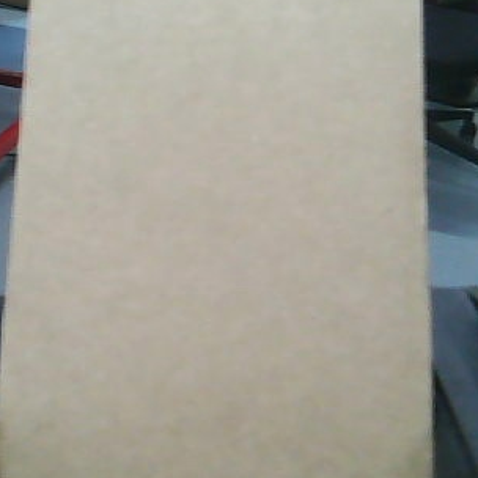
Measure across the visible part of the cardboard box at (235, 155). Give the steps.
True size ≈ 4.4 cm
Opposite edges: (21, 155), (425, 155)
Size in the image = 425 - 21 = 404 px
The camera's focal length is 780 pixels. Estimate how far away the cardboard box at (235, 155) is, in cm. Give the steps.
Depth = focal length * true size / size in the image = 780 * 4.4 / 404 = 8.5 cm
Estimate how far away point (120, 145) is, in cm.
8.4
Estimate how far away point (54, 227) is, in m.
0.083
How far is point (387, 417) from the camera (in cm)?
8.1
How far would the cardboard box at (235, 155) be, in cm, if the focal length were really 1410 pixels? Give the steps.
Depth = focal length * true size / size in the image = 1410 * 4.4 / 404 = 15.4 cm
